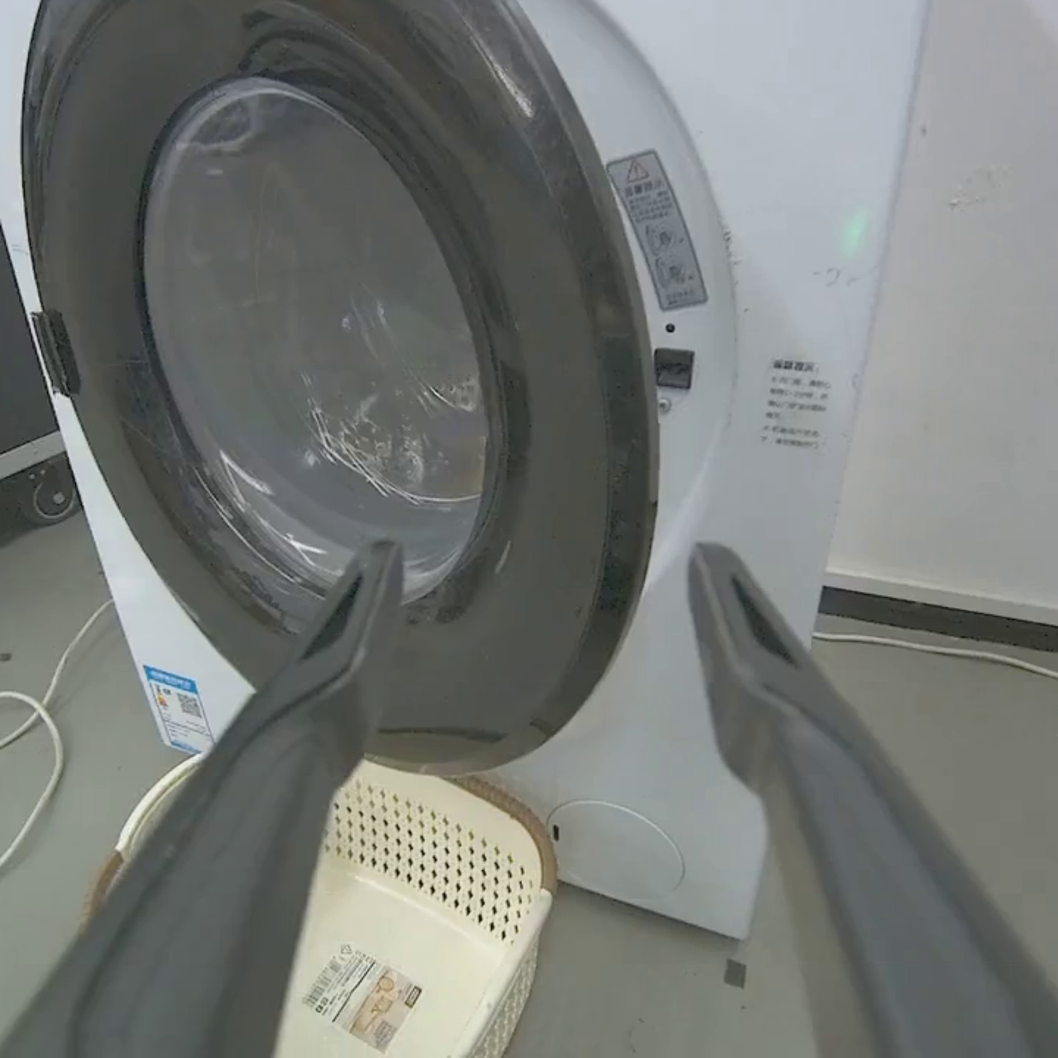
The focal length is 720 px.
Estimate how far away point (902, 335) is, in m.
0.82
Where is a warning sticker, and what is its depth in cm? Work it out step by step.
Position in the image: (657, 228)
Edges: (631, 156), (689, 306)
Apparent size = √((689 - 631)² + (306 - 156)²) = 161 px
True size ≈ 8.1 cm
Depth = focal length × true size / apparent size = 720 × 8.1 / 161 = 36.2 cm
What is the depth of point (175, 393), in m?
0.52
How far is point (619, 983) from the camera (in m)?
0.58
